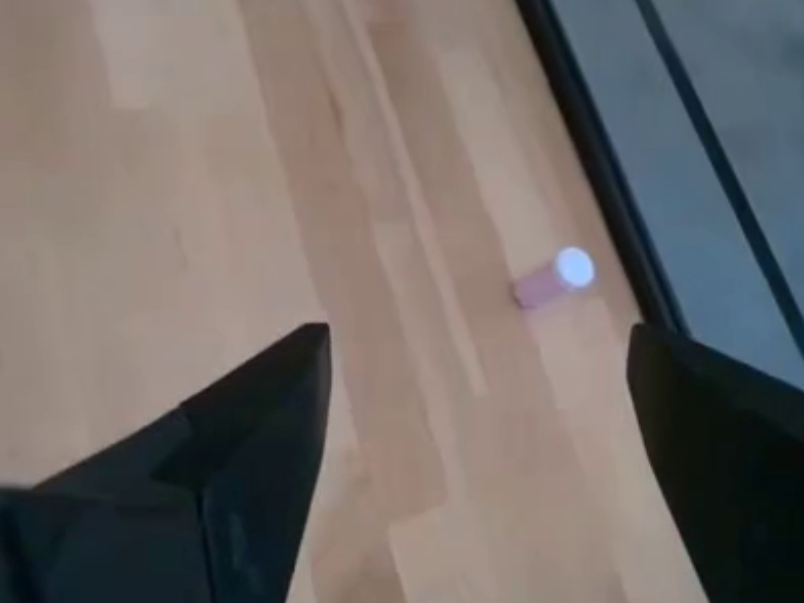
Prompt: What is the separation between the fingertips and the pink bottle at <565, 274>? Write numbers in words.
Response: thirty-two centimetres

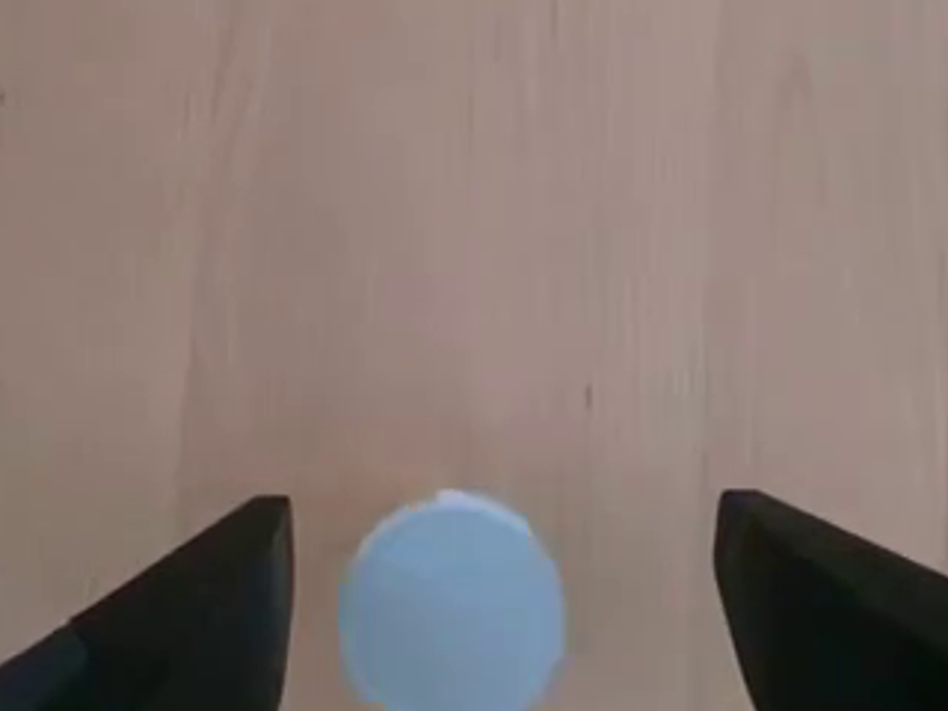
Prompt: What is the separation between the fingertips and the white cap? Write numbers in words.
Response: one centimetre

